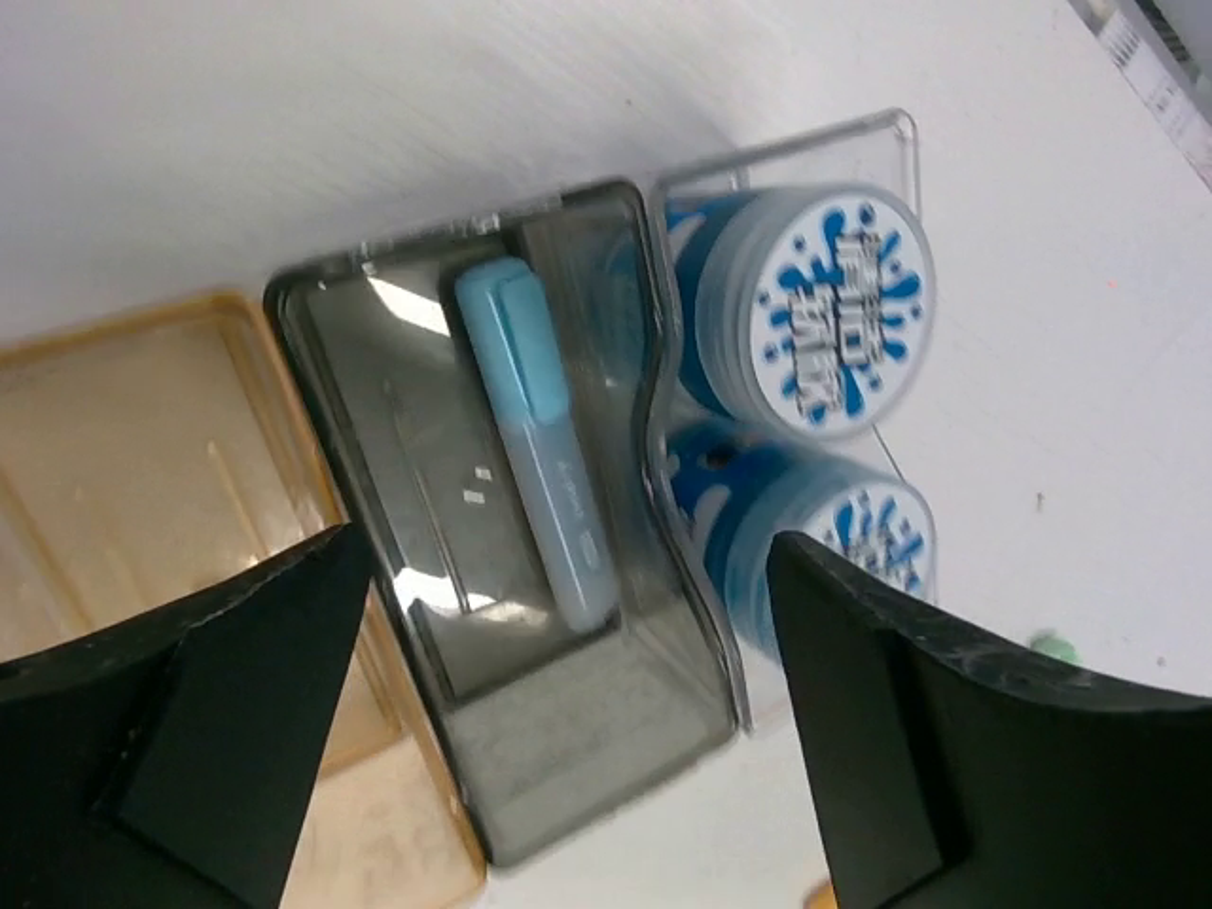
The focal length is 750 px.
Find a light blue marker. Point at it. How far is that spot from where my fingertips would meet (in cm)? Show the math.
Where the fingertips would meet: pixel (565, 545), depth ~ 14.9 cm
Light blue marker: pixel (502, 303), depth ~ 20.3 cm
Forward = object depth - fingertip depth = 20.3 - 14.9 = 5.4 cm
Right of the fingertips ~ -1.9 cm
Down from the fingertips ~ -6.0 cm
Straight-line distance = sqrt(forward**2 + right**2 + down**2) = sqrt(5.4**2 + (-1.9)**2 + (-6.0)**2) = 8.3 cm
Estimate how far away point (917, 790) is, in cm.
8.1
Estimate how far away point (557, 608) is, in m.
0.255
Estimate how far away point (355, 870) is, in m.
0.203
